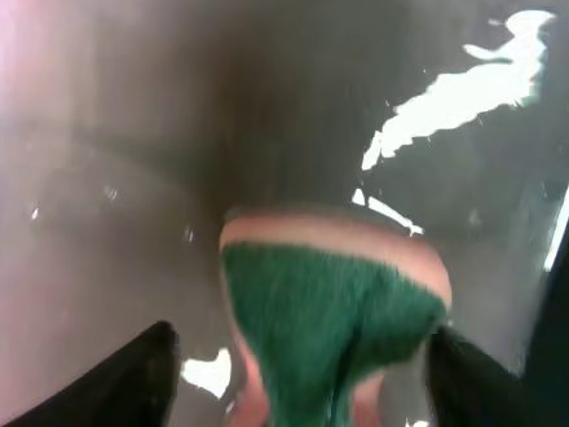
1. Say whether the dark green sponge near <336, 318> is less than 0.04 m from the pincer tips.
yep
